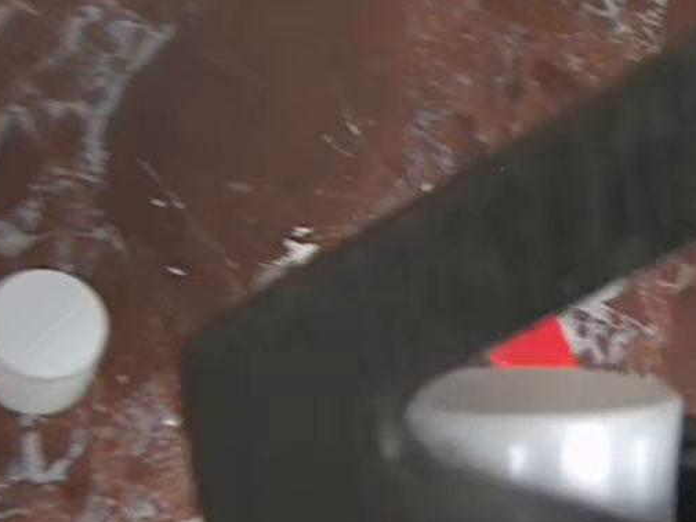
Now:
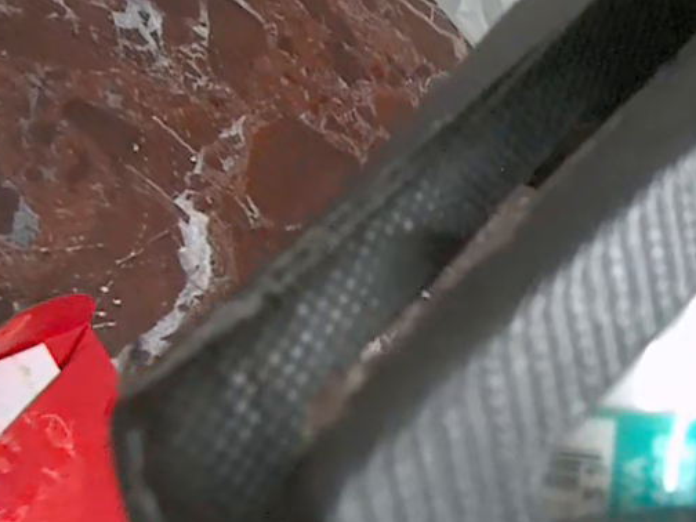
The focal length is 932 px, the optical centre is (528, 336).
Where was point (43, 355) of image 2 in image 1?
hidden
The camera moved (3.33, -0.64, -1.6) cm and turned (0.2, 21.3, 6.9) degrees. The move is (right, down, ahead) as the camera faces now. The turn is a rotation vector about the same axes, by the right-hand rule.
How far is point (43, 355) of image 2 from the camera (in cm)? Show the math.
Match in image 1: hidden, so can't triangulate
Estimated depth ≈ 27.7 cm
